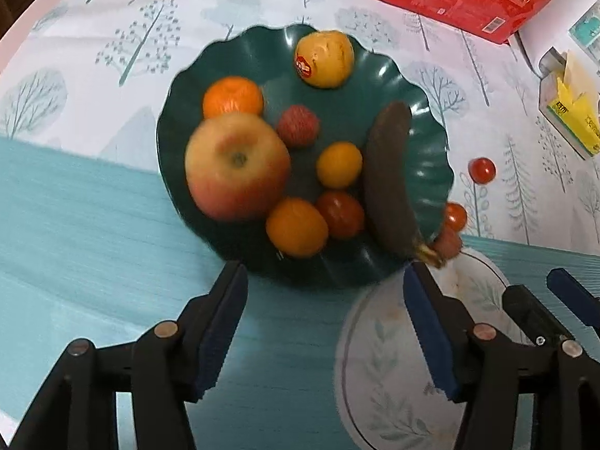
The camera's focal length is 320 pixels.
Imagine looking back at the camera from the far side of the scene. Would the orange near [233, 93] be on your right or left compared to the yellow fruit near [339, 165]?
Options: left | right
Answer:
right
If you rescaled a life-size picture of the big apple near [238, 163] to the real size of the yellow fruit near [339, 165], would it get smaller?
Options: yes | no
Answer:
yes
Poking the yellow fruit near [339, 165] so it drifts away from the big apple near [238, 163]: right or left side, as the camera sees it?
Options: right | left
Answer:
left
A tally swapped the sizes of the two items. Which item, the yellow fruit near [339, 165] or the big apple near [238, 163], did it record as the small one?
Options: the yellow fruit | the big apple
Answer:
the big apple
